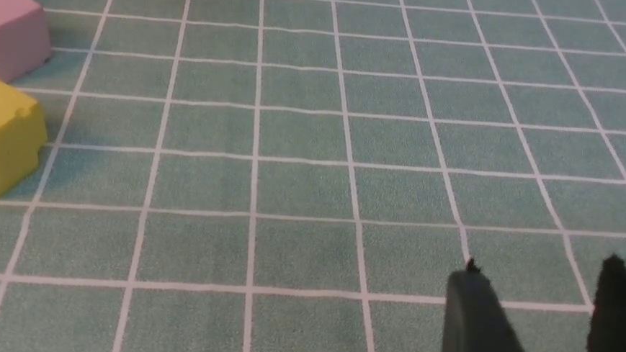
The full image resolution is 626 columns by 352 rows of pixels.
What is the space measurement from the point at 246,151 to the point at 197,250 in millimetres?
67

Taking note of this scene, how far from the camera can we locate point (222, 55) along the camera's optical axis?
1.239 feet

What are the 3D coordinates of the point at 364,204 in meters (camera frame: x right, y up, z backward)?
(0.024, -0.013, -0.306)

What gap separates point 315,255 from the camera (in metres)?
0.281

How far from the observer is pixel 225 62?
0.373 metres

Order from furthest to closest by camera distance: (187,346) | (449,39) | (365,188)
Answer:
(449,39), (365,188), (187,346)

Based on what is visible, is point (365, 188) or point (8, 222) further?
point (365, 188)

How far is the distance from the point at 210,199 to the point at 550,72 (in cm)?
23.3

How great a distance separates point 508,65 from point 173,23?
20.7 centimetres

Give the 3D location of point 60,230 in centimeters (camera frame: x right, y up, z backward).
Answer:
(-10.7, -2.3, -27.4)

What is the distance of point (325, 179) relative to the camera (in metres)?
0.315

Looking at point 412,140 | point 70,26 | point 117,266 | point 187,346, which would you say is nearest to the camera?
point 187,346

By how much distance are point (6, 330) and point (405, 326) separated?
15.1 cm

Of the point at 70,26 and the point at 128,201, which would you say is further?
the point at 70,26

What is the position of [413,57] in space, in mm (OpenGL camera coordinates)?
(61, 73, -400)

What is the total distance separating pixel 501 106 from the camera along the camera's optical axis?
14.76 inches

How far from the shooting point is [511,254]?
0.971 ft

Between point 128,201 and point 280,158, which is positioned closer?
point 128,201

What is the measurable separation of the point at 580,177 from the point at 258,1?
22.3 centimetres

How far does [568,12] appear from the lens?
46.2 cm

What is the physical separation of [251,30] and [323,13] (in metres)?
0.054

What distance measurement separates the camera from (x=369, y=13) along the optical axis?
43.1cm

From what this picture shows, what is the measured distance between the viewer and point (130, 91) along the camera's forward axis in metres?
0.345
